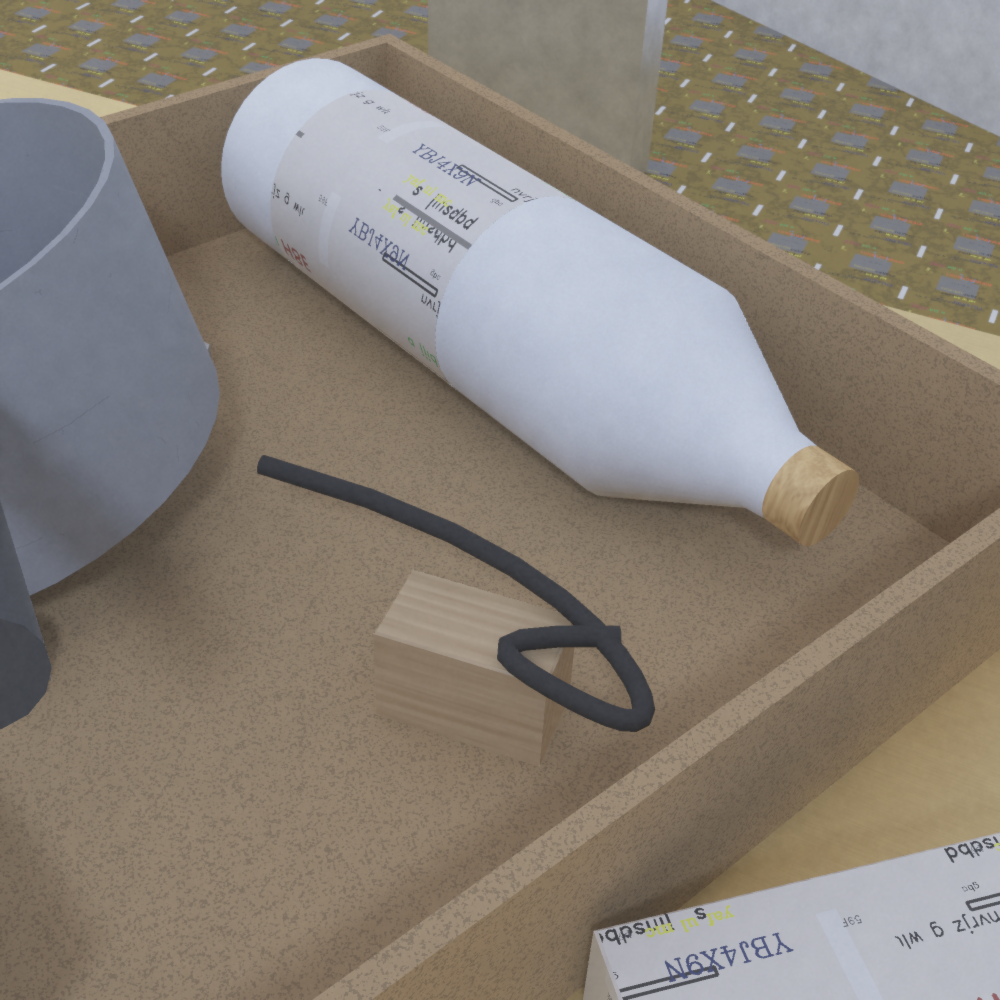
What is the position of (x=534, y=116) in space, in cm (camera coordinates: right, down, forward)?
(1.5, -17.0, 58.2)

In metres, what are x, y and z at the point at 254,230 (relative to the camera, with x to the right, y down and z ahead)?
(-0.111, -0.122, 0.592)

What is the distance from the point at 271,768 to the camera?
403 mm

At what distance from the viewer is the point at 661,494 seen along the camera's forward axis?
0.462 meters

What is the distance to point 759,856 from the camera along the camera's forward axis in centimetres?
38.9

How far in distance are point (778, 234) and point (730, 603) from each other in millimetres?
2141

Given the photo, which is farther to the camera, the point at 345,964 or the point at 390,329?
the point at 390,329

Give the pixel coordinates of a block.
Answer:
[463,669]

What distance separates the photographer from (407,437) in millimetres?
525

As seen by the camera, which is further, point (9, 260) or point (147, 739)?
point (9, 260)

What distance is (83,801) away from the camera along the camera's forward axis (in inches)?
15.42

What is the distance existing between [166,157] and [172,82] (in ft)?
8.161

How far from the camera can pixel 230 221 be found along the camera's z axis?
2.076ft

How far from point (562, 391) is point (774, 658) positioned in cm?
11.6

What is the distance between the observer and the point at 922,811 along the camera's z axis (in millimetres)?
403

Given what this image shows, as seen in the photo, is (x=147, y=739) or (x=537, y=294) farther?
(x=537, y=294)

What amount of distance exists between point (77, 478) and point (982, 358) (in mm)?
394

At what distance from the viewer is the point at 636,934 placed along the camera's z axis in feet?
1.066
